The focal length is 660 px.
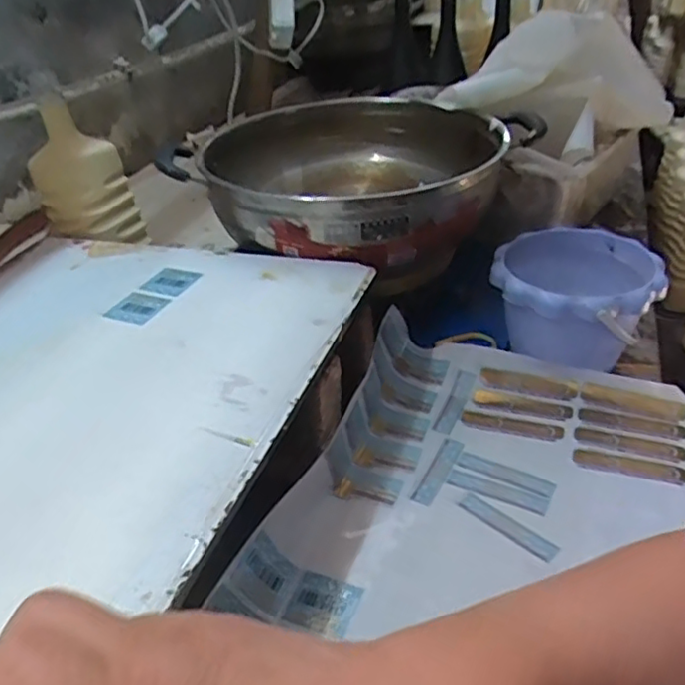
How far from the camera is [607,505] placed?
0.535 meters

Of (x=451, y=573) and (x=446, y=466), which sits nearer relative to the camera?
(x=451, y=573)

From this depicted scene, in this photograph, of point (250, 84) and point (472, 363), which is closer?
point (472, 363)

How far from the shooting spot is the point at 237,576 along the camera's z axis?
461 mm

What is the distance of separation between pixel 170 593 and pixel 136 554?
3.4 centimetres

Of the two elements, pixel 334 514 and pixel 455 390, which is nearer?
pixel 334 514

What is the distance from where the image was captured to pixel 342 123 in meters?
0.862

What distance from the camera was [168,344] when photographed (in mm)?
530

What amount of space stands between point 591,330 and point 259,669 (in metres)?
0.480

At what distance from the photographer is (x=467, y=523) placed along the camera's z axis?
1.710 ft

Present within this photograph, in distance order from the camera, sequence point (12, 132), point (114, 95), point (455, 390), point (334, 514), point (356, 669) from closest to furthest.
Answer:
point (356, 669), point (334, 514), point (455, 390), point (12, 132), point (114, 95)

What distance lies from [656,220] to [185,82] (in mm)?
1086

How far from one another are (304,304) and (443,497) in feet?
0.654

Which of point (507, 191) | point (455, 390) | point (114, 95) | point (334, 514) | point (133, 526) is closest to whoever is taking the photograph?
point (133, 526)

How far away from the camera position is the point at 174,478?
410 mm

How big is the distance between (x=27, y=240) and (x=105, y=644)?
62.2cm

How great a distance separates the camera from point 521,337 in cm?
64.9

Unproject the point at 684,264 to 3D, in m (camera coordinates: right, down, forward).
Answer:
(0.624, -0.142, 1.201)

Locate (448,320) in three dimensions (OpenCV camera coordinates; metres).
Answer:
(0.136, -0.029, 0.847)

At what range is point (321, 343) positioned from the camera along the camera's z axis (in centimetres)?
51.2

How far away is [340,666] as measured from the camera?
211 mm

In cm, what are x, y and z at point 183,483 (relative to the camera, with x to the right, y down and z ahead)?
(-9.8, 8.7, 40.6)

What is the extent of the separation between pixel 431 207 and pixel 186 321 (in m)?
0.247
